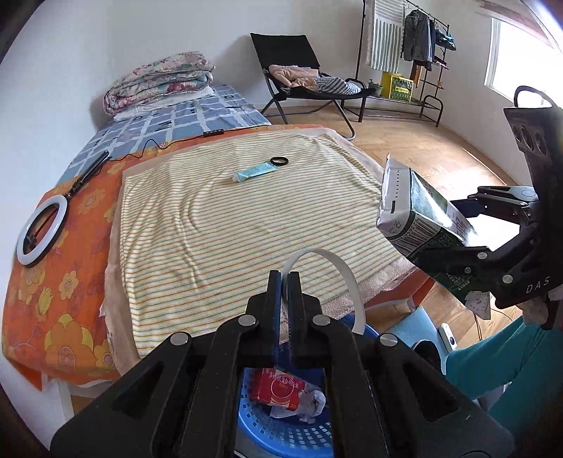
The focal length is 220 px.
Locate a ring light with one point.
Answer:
(42, 234)

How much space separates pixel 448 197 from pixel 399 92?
1336 millimetres

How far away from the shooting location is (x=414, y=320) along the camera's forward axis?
52.1 centimetres

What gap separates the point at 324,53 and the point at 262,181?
1890mm

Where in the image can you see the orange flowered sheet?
(53, 282)

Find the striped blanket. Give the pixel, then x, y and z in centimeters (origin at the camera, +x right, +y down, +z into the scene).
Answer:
(229, 226), at (-8.9, 0.6, 35.4)

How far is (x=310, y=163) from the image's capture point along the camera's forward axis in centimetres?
50.0

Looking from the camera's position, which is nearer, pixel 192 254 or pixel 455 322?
pixel 192 254

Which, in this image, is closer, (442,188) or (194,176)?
(194,176)

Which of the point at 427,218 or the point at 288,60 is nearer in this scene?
the point at 427,218

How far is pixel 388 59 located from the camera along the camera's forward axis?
142.9cm

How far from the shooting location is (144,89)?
3.010ft

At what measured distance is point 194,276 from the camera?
281 millimetres

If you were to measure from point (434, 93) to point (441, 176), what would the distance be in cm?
178.1

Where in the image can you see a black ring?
[280,161]

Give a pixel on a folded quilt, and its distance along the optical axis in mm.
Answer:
(158, 79), 929 mm

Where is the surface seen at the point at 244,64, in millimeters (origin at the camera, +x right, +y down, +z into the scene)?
(-325, -1340, 1466)

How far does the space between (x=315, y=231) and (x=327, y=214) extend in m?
0.05

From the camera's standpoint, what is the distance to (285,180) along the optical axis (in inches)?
17.46

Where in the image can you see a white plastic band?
(347, 271)

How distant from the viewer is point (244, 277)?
0.29m

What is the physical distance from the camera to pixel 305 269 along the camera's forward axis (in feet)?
1.00

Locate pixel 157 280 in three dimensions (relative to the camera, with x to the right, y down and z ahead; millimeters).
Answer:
(-180, 84, 268)
